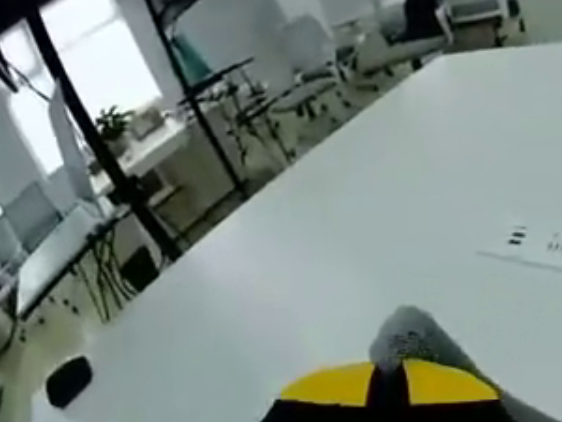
Input: Looking at this photo, what's the depth of the surface at x=225, y=132? In m, please. Leave out the unit.
Output: 2.30
Input: Compute the depth of the surface at x=221, y=72 in camera coordinates. In m, please. Leave out the unit.
Output: 1.74
Input: Depth check: which is nearer the camera, the surface at x=489, y=6 or the surface at x=113, y=45?
Output: surface at x=489, y=6
Input: What is the true 3D distance from the surface at x=221, y=72 to the surface at x=529, y=152? In m, please. Leave out the unit.
Output: 1.56
Input: I'd like to know which is nearer the camera: the surface at x=158, y=126 or the surface at x=529, y=152.
Output: surface at x=529, y=152
Input: Is the surface at x=542, y=334 more distant from the camera than 0.1 metres?
Output: Yes.
Input: Quick check: how far is the surface at x=542, y=334 from the surface at x=225, y=132? In m, please. Leave out the unit.
Output: 2.20
